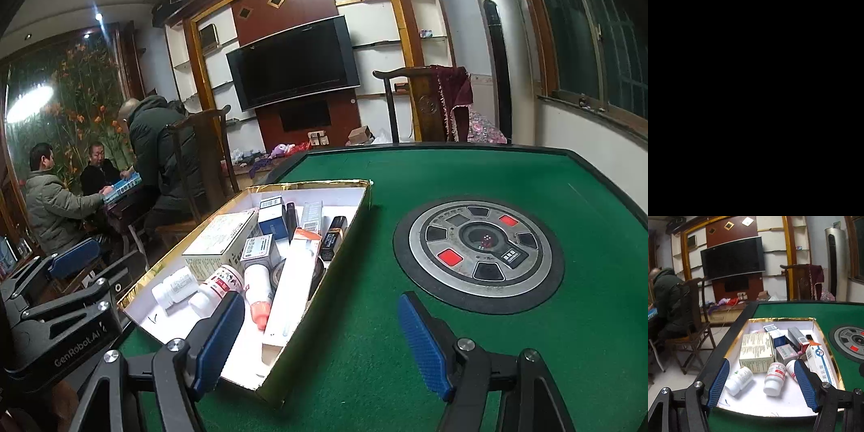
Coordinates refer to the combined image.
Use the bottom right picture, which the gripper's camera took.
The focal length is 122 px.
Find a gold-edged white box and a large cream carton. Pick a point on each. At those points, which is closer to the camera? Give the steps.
Gold-edged white box: pixel (824, 337), depth ~ 27.5 cm
Large cream carton: pixel (756, 351), depth ~ 25.0 cm
Comparison: 25.0 < 27.5
Closer to the camera: large cream carton
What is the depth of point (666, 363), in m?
1.394
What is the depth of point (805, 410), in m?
0.161
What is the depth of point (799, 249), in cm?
167.1
